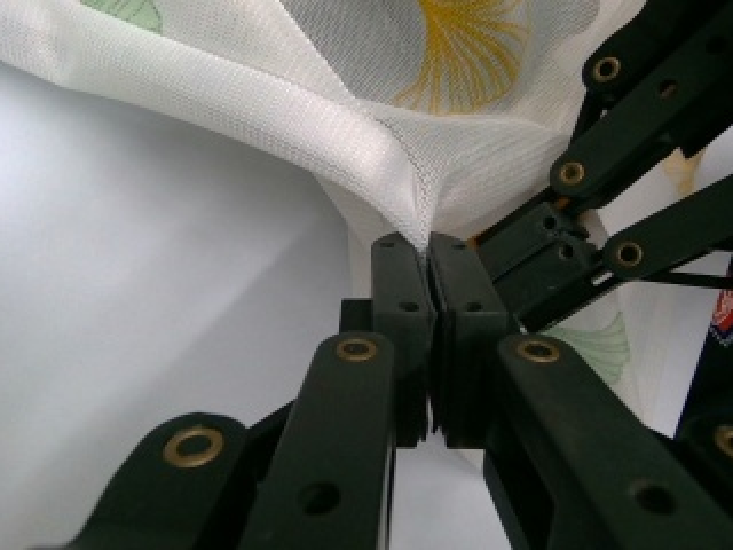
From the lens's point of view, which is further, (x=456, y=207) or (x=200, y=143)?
(x=200, y=143)

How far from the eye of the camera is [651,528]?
1.72 inches

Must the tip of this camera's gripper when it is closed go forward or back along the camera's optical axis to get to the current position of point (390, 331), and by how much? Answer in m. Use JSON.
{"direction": "back", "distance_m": 0.032}

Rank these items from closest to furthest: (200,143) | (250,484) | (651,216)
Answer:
(250,484) < (651,216) < (200,143)

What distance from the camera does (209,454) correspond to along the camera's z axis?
5.9cm

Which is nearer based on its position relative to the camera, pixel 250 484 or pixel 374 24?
pixel 250 484

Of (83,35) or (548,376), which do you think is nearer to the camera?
(548,376)

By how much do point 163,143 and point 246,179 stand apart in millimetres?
24

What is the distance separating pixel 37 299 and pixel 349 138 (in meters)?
0.081

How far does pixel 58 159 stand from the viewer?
128 mm

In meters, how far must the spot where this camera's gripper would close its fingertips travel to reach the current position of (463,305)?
0.032

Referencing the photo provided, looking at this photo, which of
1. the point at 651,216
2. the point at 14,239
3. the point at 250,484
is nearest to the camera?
the point at 250,484

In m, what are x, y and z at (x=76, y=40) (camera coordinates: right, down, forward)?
(-0.058, -0.047, 0.102)

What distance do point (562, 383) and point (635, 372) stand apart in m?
0.124

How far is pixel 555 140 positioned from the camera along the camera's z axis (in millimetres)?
113

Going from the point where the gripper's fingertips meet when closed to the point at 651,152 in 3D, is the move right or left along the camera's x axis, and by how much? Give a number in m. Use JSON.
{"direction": "right", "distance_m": 0.050}

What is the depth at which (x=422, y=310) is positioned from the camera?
0.262ft

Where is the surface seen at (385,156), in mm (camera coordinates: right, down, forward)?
(4, -24, 101)

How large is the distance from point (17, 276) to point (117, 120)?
1.89 inches

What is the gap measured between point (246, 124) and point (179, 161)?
50mm

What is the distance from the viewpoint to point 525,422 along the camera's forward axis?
2.43 inches

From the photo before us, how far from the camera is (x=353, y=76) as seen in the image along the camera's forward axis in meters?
0.155

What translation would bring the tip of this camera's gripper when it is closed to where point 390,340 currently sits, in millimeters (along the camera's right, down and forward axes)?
(-10, 8, -32)

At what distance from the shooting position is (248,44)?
0.343 feet

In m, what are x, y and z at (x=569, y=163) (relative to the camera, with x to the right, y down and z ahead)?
(0.041, -0.023, 0.100)

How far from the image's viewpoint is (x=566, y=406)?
5.9 centimetres

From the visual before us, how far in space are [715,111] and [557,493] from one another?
0.321 ft
